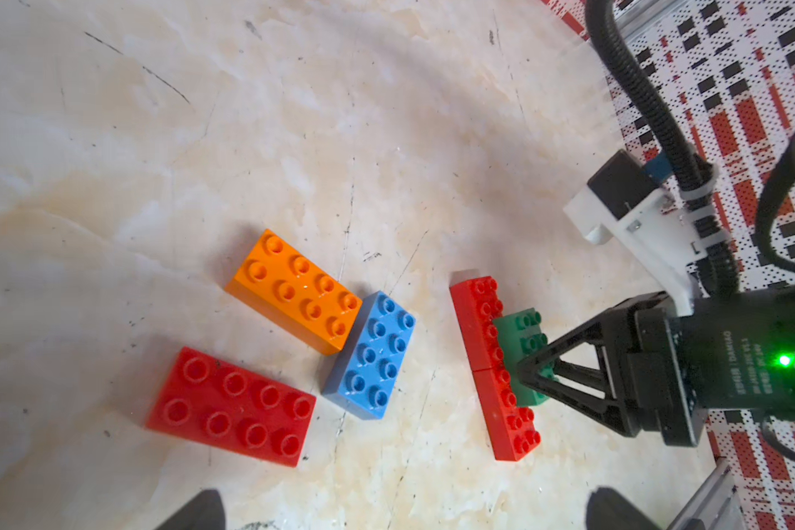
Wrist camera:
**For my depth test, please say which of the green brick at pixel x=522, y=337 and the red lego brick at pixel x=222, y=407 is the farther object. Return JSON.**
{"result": "green brick"}

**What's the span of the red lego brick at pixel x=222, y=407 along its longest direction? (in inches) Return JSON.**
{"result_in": 2.4}

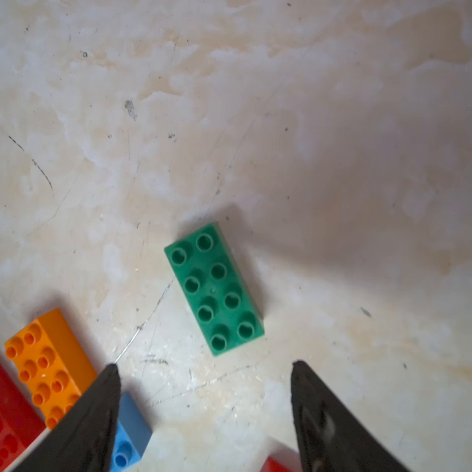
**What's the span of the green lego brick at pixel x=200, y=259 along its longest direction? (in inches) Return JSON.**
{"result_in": 2.5}

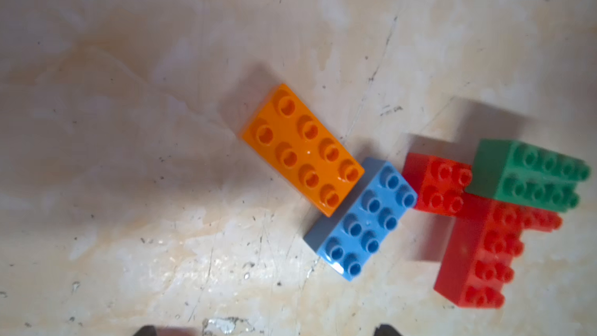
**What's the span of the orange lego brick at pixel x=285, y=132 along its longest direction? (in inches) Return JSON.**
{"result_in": 2.5}

